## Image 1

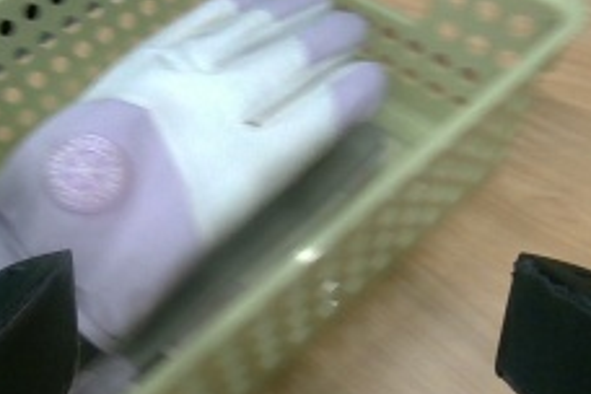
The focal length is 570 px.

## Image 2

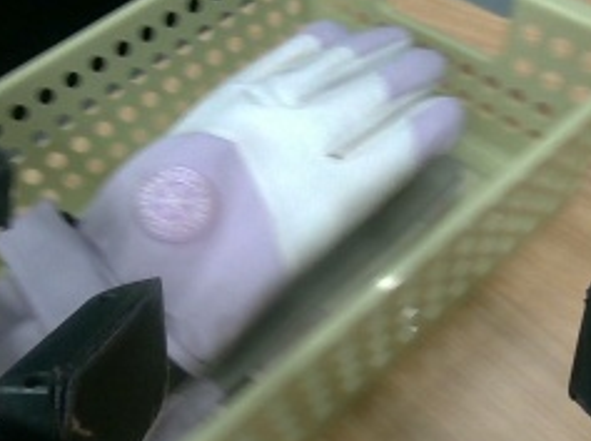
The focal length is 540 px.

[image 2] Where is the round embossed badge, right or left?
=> left
